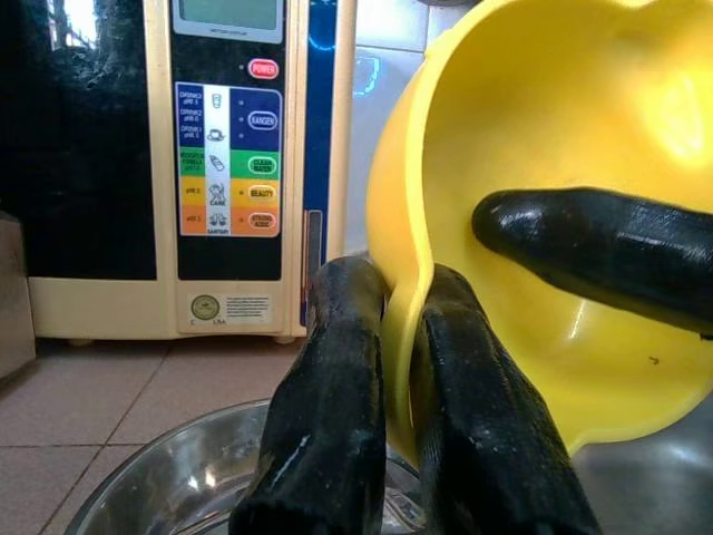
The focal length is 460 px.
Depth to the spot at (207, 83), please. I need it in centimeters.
28.7 cm

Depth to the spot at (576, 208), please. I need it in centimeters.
12.7 cm

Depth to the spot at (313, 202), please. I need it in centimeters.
31.9 cm

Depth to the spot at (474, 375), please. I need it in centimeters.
6.3 cm

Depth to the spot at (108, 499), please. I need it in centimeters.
16.8 cm

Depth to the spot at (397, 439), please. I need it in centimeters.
7.9 cm

